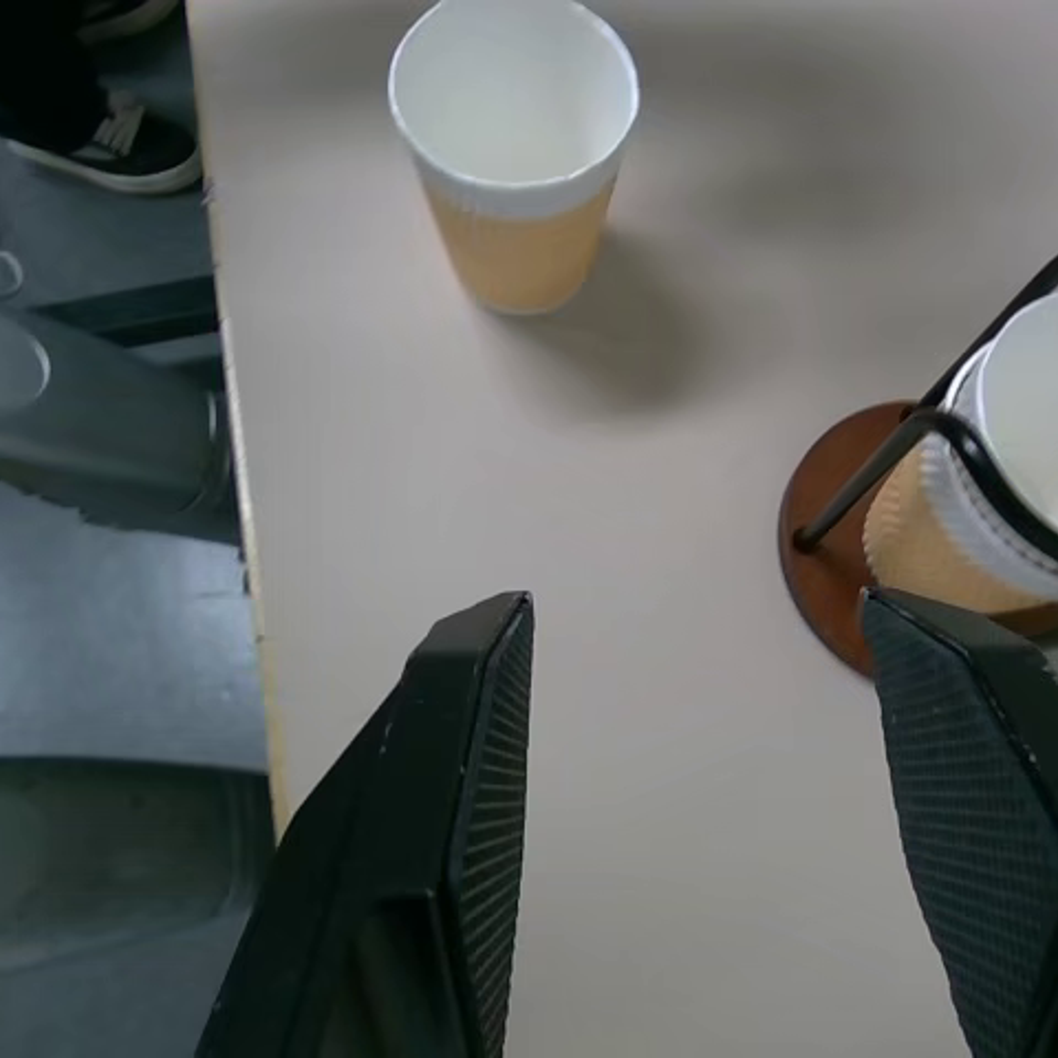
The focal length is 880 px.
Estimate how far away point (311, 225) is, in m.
0.335
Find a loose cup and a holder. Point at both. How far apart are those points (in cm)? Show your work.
Loose cup: pixel (512, 146), depth ≈ 30.2 cm
Holder: pixel (829, 543), depth ≈ 31.2 cm
Difference across the image ≈ 17.8 cm
Depth difference = 31.2 - 30.2 = 1.0 cm
Straight-line distance = √(difference across the image² + depth difference²) = √(17.8² + 1.0²) = 17.8 cm
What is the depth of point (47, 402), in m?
0.438
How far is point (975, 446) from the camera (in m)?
0.200
